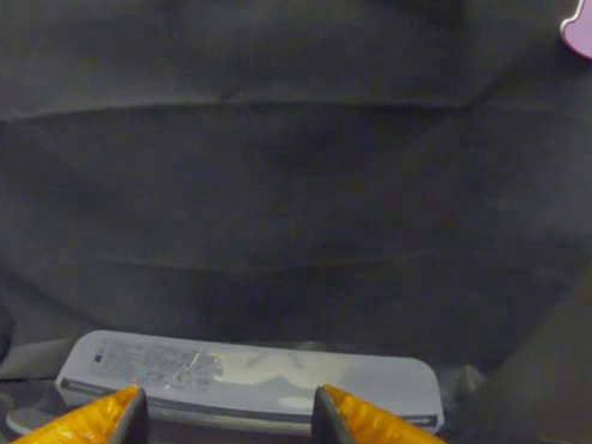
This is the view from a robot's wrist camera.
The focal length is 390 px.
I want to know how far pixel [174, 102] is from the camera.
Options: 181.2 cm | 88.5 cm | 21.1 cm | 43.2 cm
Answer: 43.2 cm
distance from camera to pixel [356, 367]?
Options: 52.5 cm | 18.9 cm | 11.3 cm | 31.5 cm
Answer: 31.5 cm
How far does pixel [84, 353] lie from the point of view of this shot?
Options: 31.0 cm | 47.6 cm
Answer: 31.0 cm
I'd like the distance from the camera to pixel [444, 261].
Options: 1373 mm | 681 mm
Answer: 681 mm
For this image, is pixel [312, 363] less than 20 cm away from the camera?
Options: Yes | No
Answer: No
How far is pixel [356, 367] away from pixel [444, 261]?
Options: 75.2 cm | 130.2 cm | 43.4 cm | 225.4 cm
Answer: 43.4 cm
